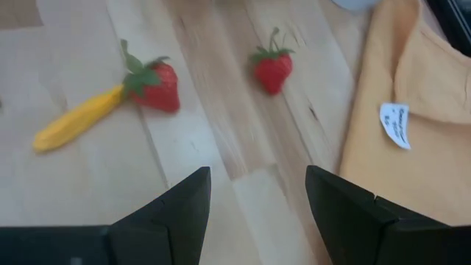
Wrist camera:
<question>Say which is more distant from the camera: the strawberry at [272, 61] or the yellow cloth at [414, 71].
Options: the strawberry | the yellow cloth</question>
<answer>the yellow cloth</answer>
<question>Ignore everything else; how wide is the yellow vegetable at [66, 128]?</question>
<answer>1.5 cm</answer>
